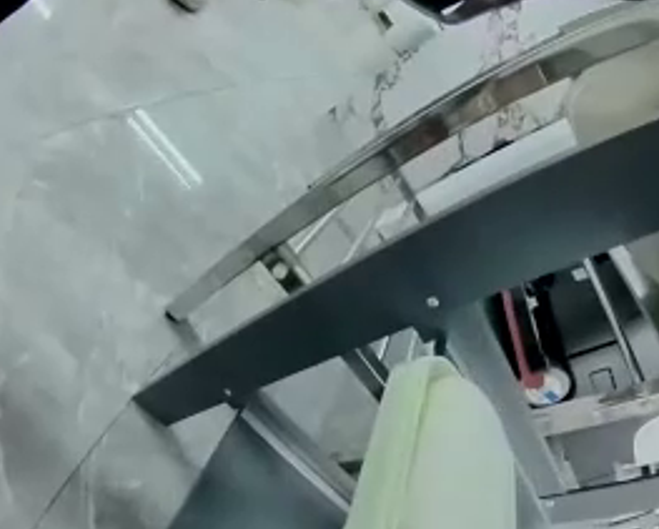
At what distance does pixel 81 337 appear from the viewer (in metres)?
0.456

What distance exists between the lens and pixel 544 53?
28.3cm

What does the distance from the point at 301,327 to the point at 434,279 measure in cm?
12.0

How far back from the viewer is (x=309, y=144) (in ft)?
4.048

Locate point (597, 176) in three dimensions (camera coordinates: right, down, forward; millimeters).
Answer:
(148, -58, 192)

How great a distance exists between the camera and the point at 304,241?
0.948m

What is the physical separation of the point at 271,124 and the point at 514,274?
100.1cm

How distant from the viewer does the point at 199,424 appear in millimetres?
515

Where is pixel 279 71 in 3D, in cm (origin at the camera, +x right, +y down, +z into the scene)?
(-17.4, -67.1, 131.9)

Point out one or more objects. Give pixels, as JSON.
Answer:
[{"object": "box", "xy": [422, 470]}]

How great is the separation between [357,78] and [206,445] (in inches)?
79.50

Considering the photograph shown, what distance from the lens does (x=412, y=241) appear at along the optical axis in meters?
0.249

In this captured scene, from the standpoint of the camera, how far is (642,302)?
52.5cm

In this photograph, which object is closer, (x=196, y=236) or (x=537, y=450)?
(x=537, y=450)

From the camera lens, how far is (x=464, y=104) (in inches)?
12.68

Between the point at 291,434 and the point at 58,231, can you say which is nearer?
the point at 291,434

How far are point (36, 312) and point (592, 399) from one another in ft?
2.448

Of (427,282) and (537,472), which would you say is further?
(537,472)
